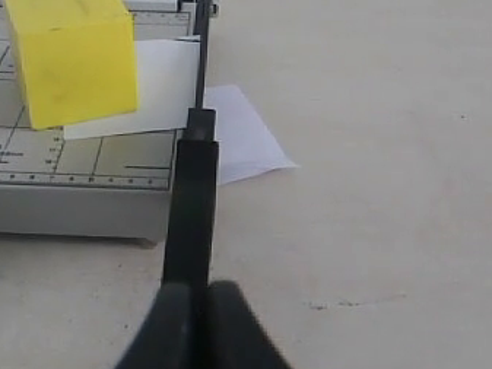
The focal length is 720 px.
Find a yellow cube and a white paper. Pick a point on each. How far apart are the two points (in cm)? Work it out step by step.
Yellow cube: pixel (73, 48), depth ≈ 38.3 cm
White paper: pixel (251, 150), depth ≈ 45.4 cm
Gap across the image ≈ 11.4 cm
Depth gap = 45.4 - 38.3 = 7.1 cm
Distance = √(gap across the image² + depth gap²) = √(11.4² + 7.1²) = 13.4 cm
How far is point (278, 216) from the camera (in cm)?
40.3
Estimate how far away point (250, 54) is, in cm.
55.8
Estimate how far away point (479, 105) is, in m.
0.503
